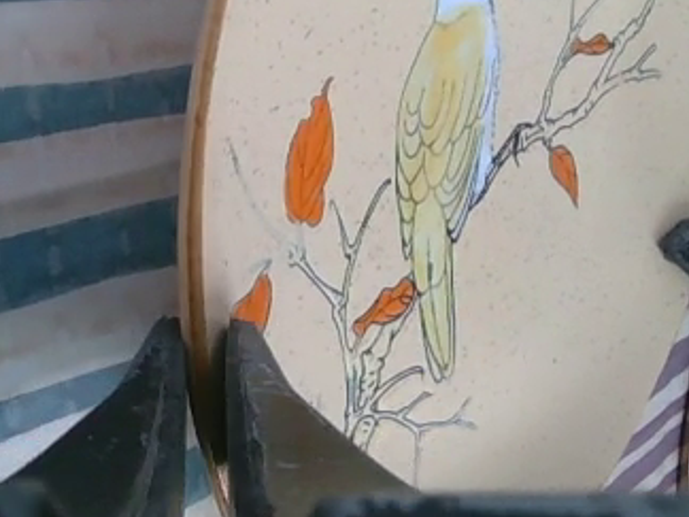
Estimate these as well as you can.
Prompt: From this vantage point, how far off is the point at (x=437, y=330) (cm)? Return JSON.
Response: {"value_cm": 21.0}

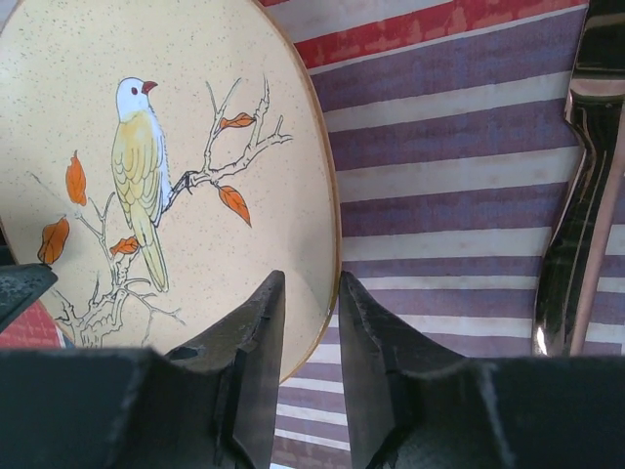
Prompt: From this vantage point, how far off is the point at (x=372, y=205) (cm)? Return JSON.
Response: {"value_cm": 15.4}

